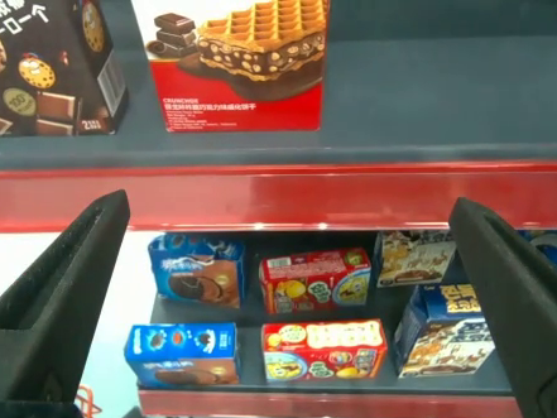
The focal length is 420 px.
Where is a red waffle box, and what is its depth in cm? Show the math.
Location: (313, 349)
Opposite edges: (264, 353), (387, 348)
Span in the image = sqrt((387 - 264)^2 + (353 - 348)^2) = 123 px
Actual span: about 14.5 cm
Distance = focal length * actual span / span in the image = 420 * 14.5 / 123 = 49.5 cm
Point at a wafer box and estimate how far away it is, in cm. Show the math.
Location: (235, 49)
Opposite edges: (150, 66), (322, 66)
Span in the image = 322 - 150 = 172 px
Actual span: about 9.3 cm
Distance = focal length * actual span / span in the image = 420 * 9.3 / 172 = 22.7 cm
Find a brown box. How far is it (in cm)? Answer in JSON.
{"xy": [19, 51], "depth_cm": 22.1}
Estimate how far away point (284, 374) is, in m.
0.530
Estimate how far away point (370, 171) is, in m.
0.235
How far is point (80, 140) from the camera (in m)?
0.255
